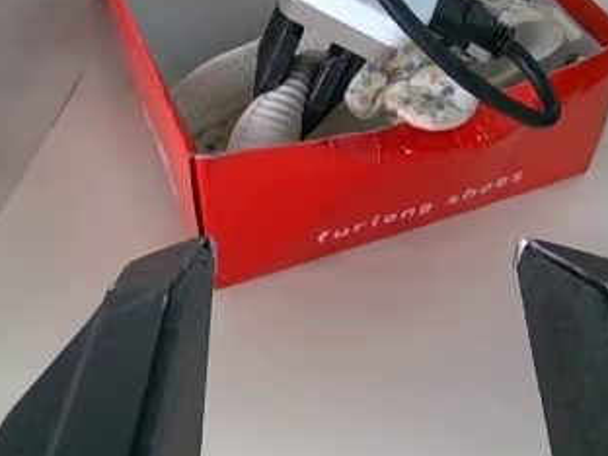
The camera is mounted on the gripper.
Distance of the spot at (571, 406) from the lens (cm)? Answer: ~8.3 cm.
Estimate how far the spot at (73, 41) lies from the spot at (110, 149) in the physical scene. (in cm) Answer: ~9.9 cm.
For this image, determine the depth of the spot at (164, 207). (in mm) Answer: ~343 mm.
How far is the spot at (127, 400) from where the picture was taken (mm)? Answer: ~65 mm.
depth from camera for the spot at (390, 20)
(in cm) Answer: ~24.0 cm.
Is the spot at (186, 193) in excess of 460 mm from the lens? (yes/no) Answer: No.
